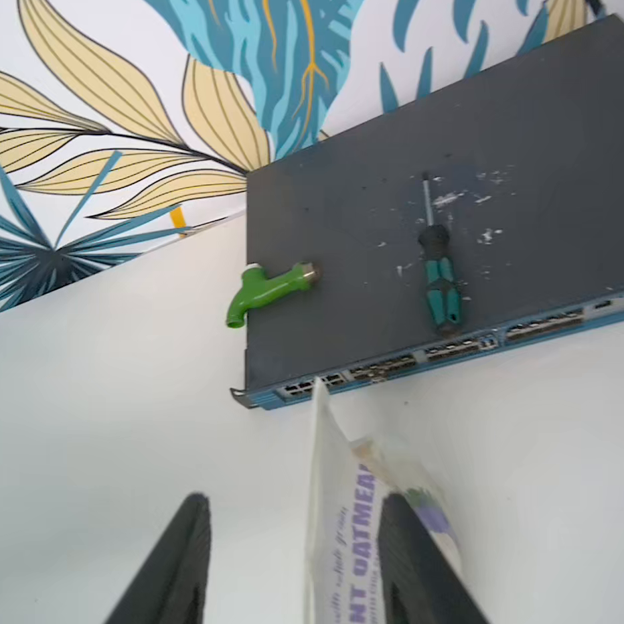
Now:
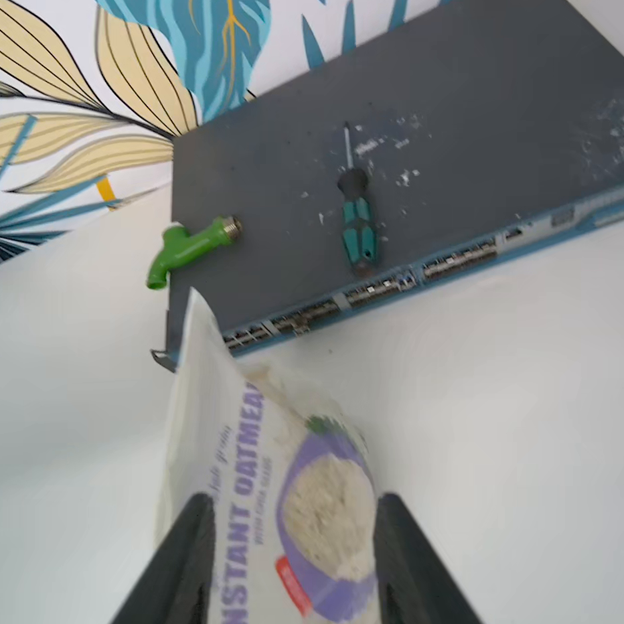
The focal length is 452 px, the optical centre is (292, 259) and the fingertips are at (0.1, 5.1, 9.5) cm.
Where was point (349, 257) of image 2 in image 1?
[433, 318]
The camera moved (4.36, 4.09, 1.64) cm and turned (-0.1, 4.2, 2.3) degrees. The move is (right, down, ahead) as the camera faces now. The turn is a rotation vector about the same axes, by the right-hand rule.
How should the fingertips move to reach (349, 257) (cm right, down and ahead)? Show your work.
Same point in image 1: (433, 318)
Lens distortion: small, but non-square pixels can throw off triangulation
Depth ≈ 34.9 cm
Right of the camera = (x - centre x) * depth / focal length = (349 - 292) * 34.9 / 452 = 4.4 cm
Down from the camera = (y - centre y) * depth / focal length = (257 - 259) * 34.9 / 452 = -0.2 cm
Offset = (right, down, depth) - fingertips = (4.4, -0.2, 34.9) - (0.1, 5.1, 9.5) = (4.3, -5.3, 25.4) cm
Between the fingers? no
